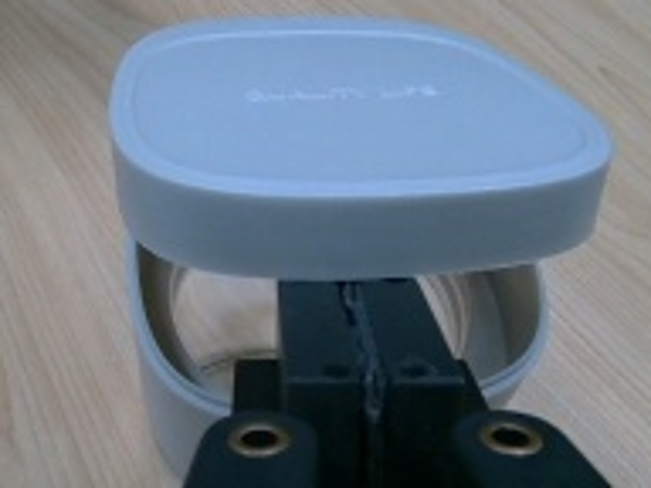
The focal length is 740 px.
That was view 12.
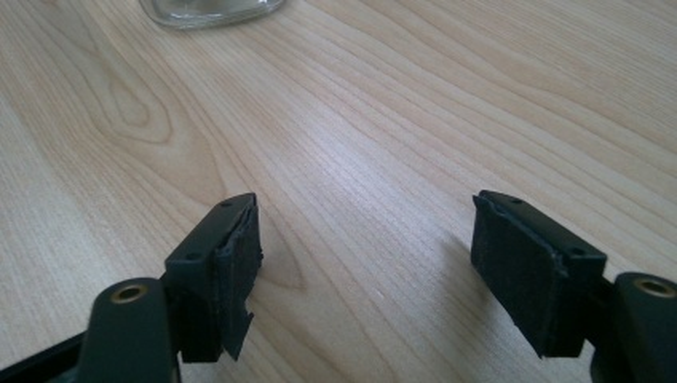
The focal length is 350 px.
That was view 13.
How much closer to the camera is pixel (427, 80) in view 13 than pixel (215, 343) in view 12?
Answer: 0.091 meters
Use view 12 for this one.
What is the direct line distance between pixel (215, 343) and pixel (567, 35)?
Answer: 0.242 meters
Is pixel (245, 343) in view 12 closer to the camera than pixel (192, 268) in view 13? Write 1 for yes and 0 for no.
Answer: 0
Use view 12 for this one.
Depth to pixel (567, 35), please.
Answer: 0.368 meters
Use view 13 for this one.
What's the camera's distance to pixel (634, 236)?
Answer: 0.111 meters
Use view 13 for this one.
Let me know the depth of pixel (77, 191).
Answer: 0.119 meters
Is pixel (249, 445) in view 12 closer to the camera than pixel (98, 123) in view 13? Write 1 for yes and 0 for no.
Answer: 1
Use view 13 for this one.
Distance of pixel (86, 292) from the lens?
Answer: 0.101 meters
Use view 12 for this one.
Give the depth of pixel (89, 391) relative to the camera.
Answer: 0.220 meters
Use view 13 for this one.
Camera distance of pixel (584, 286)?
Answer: 0.062 meters
